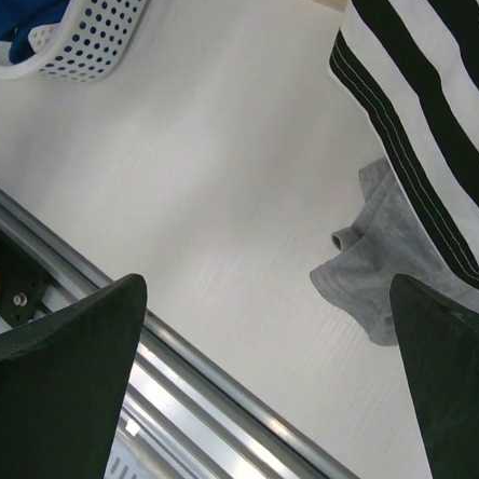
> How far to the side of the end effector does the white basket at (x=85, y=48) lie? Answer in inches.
6.4 inches to the left.
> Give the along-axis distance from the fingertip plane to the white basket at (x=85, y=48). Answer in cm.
Roughly 27.2 centimetres.
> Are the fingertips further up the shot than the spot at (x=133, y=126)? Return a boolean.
False.
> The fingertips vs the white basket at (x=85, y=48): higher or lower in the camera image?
Lower.
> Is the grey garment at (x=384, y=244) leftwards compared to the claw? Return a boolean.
False
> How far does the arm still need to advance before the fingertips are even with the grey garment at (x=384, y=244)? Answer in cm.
Roughly 10.0 centimetres.
